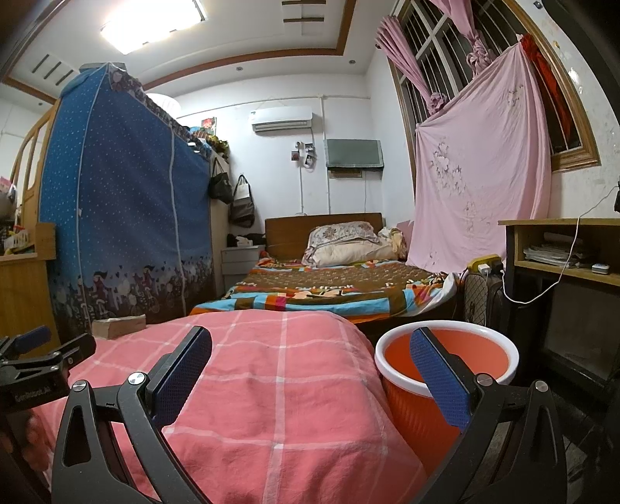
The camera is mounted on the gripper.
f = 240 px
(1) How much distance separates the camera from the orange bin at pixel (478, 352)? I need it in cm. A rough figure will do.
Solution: Close to 38 cm.
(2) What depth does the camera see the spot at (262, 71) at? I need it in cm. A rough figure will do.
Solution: Close to 264 cm.
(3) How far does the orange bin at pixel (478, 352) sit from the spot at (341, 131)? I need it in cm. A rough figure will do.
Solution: Best guess: 312 cm.
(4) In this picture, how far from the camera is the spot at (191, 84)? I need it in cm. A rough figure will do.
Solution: About 260 cm.
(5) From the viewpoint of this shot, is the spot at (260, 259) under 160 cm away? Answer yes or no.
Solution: no
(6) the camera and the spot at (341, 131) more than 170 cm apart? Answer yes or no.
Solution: yes
